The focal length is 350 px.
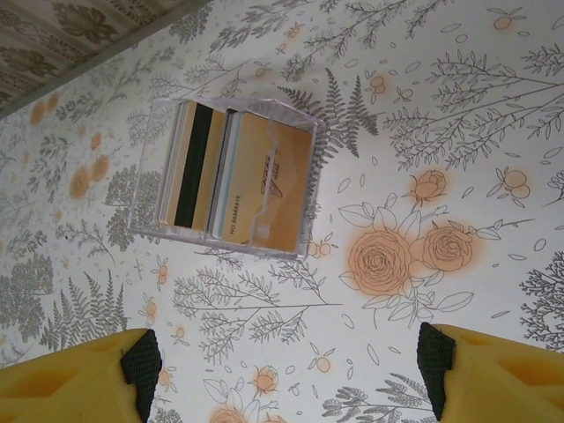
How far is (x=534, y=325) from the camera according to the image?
17.6 centimetres

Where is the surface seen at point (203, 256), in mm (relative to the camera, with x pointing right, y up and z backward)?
(-70, -38, -295)

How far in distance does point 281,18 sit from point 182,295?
255 mm

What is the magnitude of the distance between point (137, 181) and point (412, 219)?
273mm

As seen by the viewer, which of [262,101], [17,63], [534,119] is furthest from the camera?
[17,63]

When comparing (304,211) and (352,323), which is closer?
(352,323)

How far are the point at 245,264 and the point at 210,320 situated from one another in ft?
0.184

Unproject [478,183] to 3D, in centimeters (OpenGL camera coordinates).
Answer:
(11.3, 1.6, -19.9)

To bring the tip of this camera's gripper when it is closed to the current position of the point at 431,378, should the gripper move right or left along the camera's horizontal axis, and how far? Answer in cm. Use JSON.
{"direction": "right", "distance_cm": 3.6}

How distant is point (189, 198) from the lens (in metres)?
0.231

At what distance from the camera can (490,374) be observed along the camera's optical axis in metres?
0.063

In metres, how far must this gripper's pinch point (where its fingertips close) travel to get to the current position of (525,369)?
0.054

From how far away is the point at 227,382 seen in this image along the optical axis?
0.262 meters

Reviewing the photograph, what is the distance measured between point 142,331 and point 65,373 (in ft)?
0.062

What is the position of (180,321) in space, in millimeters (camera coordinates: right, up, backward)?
(-90, -95, -296)

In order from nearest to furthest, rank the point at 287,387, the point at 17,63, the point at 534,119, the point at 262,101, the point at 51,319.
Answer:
the point at 534,119 → the point at 287,387 → the point at 262,101 → the point at 51,319 → the point at 17,63

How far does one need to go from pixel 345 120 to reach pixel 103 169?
11.37 inches

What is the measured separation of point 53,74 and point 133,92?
0.238 m

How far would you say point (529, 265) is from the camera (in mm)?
181

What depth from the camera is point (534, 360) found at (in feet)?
0.230

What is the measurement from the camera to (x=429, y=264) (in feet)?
0.674

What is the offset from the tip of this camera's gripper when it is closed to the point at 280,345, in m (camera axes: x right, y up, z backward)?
(-0.004, -0.060, -0.152)

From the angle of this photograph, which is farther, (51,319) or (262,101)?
(51,319)

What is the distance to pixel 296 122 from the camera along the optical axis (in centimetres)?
27.0

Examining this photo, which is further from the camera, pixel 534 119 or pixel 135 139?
pixel 135 139

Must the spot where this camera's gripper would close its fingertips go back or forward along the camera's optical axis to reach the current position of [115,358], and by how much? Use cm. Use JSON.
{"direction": "back", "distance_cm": 2.1}

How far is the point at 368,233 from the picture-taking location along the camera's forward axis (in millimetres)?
227
